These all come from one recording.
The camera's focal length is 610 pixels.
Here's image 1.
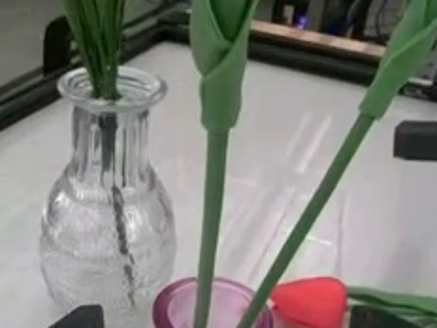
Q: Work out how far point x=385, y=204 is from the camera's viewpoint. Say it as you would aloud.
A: Four hundred ninety-six millimetres
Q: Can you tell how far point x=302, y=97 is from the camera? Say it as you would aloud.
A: Six hundred eighty millimetres
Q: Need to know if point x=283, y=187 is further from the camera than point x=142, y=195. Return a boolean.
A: True
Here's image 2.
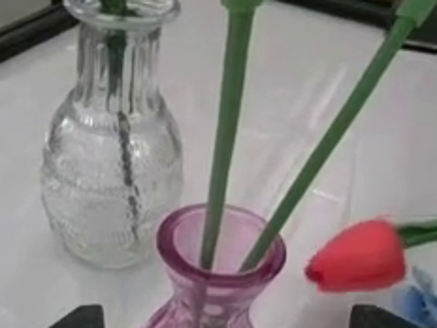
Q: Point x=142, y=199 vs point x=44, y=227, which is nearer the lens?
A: Point x=142, y=199
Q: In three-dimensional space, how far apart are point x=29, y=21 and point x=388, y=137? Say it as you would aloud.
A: Three hundred twenty-eight millimetres
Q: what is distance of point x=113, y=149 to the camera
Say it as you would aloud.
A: Two hundred eighty-two millimetres
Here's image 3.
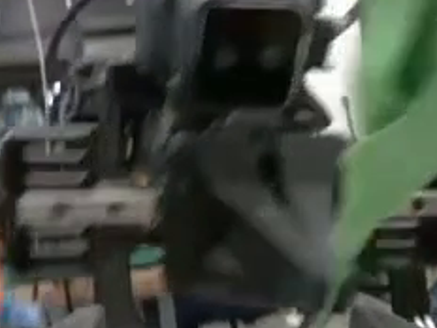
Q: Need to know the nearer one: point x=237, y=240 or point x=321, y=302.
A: Point x=321, y=302
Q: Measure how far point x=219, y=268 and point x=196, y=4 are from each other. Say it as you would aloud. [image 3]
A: Ninety-nine millimetres
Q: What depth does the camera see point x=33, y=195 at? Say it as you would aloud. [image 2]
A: Three hundred sixty-six millimetres
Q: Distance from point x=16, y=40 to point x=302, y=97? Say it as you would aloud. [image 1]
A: Two thousand eight hundred forty-six millimetres
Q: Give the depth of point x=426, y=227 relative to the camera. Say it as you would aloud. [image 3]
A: Two hundred sixty-three millimetres
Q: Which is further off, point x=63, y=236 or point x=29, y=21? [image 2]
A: Point x=29, y=21
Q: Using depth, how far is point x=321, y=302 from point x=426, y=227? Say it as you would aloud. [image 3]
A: One hundred twelve millimetres
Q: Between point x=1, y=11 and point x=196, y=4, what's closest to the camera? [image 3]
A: Point x=196, y=4
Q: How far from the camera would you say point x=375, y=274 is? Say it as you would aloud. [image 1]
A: Four hundred eleven millimetres
